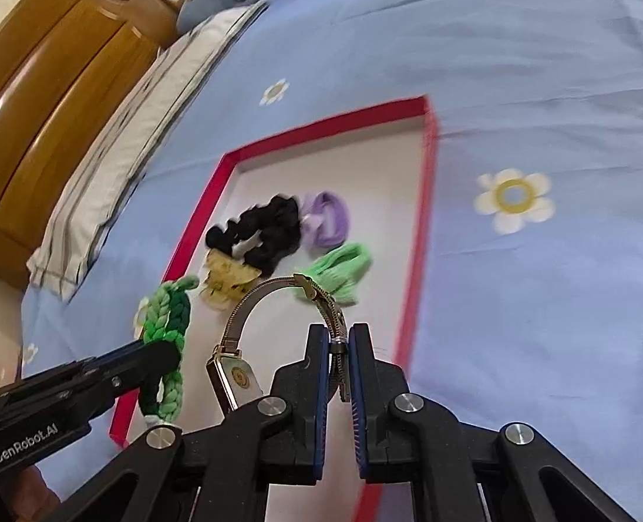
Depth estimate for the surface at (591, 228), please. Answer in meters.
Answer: 0.147 meters
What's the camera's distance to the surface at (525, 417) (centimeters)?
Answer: 12.8 centimeters
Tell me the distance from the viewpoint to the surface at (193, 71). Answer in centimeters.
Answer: 61.8 centimeters
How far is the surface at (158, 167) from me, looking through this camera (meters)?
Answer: 0.528 meters
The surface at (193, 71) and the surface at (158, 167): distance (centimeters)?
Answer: 24.1 centimeters
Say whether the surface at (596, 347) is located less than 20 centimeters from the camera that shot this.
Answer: yep
